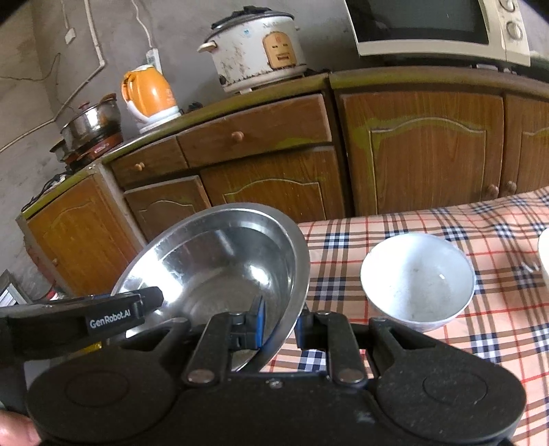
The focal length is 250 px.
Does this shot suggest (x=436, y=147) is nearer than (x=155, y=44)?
Yes

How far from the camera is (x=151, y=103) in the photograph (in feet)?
2.22

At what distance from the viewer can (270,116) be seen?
1.591 feet

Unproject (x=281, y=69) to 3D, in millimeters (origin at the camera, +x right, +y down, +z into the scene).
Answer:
(17, -458, 573)

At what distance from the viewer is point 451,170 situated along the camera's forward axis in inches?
17.38

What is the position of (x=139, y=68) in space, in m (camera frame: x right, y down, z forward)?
(-0.455, -0.583, 0.627)

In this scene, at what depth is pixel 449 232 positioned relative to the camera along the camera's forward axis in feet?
1.12

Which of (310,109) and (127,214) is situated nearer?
(310,109)

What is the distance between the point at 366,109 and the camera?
17.13 inches

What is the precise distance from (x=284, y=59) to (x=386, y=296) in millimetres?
628

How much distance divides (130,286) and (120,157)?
0.72 meters

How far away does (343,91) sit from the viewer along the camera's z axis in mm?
428

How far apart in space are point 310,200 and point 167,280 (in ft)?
1.57

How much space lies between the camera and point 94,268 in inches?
33.58

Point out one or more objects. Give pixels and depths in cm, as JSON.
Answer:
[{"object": "white bowl", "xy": [418, 278], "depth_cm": 28.1}, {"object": "worktop", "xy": [446, 223], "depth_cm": 36.4}, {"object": "steel bowl", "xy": [219, 260], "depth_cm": 20.2}]

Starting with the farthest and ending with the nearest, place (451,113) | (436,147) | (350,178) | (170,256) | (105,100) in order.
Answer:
(105,100), (350,178), (436,147), (451,113), (170,256)

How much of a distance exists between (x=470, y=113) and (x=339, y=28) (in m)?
0.61

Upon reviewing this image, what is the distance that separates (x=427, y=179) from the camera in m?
0.48
